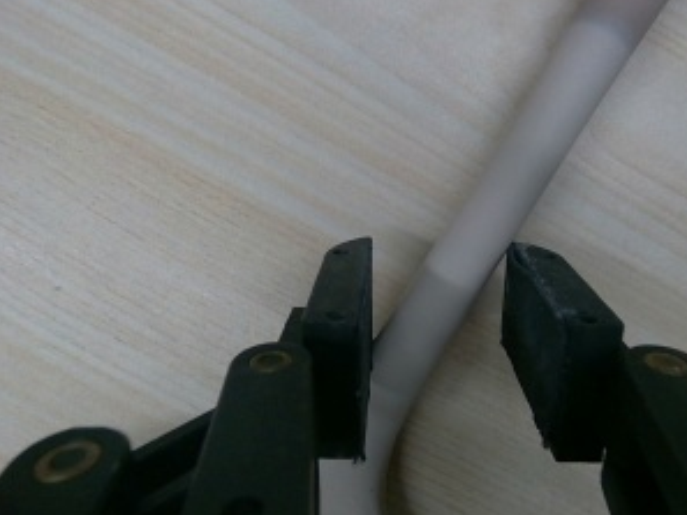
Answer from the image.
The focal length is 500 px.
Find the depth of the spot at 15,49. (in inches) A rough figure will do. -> 5 inches
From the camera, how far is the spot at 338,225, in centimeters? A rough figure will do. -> 12 centimeters
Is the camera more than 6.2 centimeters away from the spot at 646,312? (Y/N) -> Y
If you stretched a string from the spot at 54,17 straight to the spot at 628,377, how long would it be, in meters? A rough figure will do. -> 0.14 meters
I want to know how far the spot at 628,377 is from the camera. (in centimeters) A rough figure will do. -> 6 centimeters
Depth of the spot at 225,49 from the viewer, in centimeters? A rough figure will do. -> 12 centimeters
